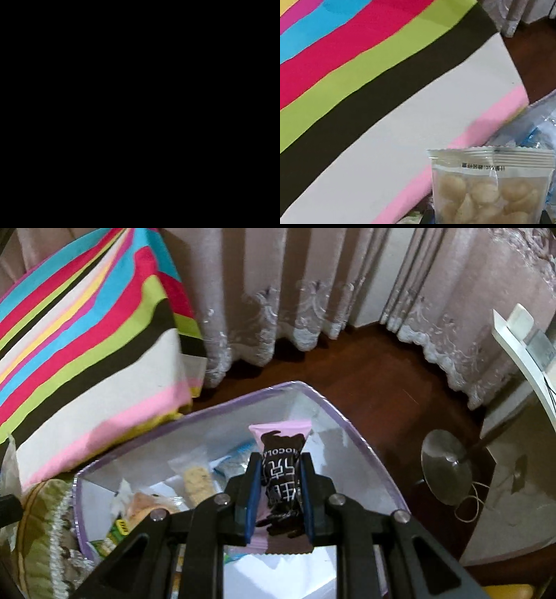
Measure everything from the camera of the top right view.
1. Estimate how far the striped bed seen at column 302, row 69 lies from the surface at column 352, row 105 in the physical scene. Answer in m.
about 0.085 m
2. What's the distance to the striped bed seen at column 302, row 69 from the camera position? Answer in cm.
about 25.0 cm
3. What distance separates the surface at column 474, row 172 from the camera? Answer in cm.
about 10.3 cm
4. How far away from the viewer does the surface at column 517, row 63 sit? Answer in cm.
about 122.2 cm
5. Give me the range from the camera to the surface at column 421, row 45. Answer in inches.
about 10.7 in
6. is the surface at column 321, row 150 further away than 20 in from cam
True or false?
false
